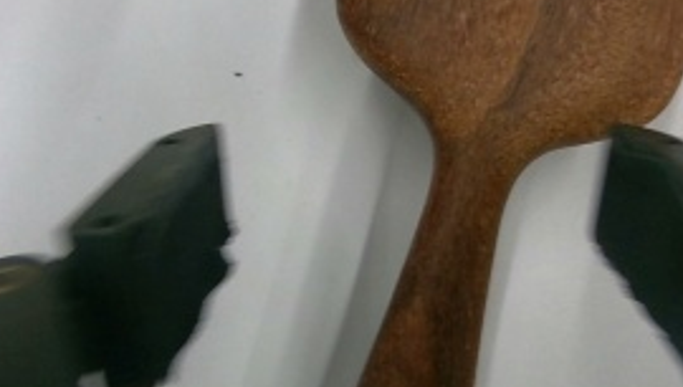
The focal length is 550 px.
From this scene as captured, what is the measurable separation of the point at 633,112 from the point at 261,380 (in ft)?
0.354

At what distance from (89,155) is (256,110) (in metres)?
0.045

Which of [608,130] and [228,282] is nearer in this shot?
[608,130]

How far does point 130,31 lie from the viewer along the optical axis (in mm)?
152

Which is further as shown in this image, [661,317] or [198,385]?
[198,385]

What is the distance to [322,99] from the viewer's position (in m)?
0.150

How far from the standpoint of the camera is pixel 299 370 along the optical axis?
0.141 m

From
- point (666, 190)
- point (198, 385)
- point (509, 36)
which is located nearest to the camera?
point (666, 190)

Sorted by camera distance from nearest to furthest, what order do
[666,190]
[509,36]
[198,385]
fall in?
1. [666,190]
2. [509,36]
3. [198,385]

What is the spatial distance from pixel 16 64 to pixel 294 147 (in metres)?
0.078

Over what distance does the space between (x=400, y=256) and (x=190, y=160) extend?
0.071 metres

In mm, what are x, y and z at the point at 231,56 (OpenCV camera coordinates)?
(-30, -37, 152)

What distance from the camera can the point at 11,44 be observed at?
0.498ft

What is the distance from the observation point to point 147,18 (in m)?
0.153

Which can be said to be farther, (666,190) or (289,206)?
(289,206)

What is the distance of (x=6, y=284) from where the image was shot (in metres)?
0.069

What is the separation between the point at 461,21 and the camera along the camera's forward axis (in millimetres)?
113

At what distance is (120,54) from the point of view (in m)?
0.151

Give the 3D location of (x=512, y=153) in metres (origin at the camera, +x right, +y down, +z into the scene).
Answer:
(0.037, -0.009, 0.116)

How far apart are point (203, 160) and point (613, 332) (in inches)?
4.55

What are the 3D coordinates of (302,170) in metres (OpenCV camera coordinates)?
(-0.010, -0.006, 0.148)

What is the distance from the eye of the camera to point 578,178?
14.8 centimetres

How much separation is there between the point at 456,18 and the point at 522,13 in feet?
0.045
